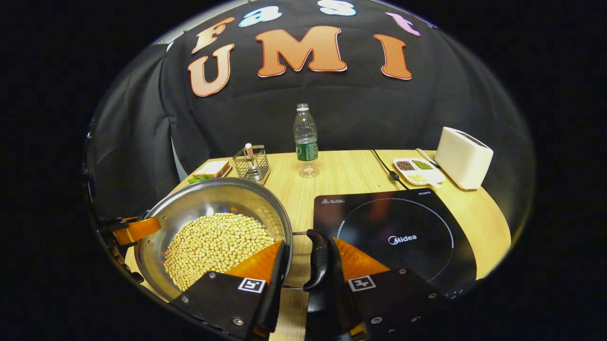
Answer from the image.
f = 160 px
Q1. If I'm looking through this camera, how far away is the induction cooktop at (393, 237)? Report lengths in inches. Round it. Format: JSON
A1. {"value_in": 7}

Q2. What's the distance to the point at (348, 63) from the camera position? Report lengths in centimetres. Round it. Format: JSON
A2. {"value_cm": 44}

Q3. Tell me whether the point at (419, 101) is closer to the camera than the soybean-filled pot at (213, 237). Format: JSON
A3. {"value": false}

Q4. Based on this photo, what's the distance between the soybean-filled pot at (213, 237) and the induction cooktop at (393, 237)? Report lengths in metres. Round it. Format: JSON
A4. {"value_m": 0.29}

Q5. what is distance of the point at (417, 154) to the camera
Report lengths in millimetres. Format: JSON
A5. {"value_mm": 509}

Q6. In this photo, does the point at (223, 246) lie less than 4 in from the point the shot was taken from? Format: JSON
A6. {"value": false}

